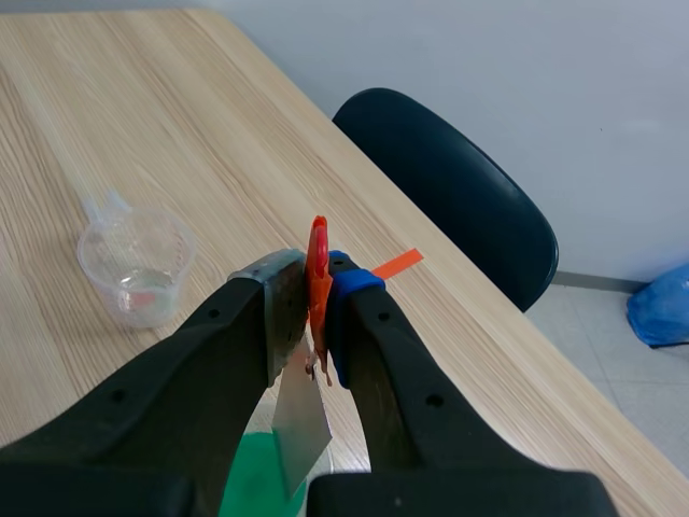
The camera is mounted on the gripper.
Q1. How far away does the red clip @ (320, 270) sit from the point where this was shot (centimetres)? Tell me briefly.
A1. Looking through the camera, the red clip @ (320, 270) is about 10.9 centimetres away.

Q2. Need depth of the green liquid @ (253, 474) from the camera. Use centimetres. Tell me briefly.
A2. The depth of the green liquid @ (253, 474) is 33.5 centimetres.

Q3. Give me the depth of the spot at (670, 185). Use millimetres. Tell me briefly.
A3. Seen from the camera, the spot at (670, 185) lies at a depth of 1282 millimetres.

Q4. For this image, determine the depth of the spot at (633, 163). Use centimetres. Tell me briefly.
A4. The z-distance from the camera to the spot at (633, 163) is 120.0 centimetres.

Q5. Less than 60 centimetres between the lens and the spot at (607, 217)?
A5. Nope

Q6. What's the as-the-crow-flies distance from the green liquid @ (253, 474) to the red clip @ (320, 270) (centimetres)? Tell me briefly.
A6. distance from the green liquid @ (253, 474) to the red clip @ (320, 270) is roughly 29.2 centimetres

